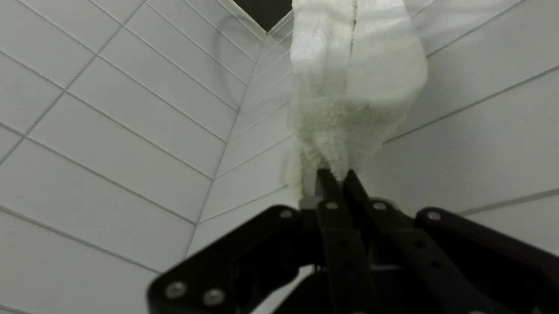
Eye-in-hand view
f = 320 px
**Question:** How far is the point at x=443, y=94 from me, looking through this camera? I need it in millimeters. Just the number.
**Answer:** 223

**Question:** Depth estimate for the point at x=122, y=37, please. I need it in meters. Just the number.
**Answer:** 0.464

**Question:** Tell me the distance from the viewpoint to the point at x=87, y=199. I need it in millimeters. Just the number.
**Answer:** 356

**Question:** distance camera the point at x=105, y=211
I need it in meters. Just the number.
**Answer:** 0.364

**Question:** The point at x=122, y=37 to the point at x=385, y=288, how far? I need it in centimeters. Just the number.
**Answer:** 50.1

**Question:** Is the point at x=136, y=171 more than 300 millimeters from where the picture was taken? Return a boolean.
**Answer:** True

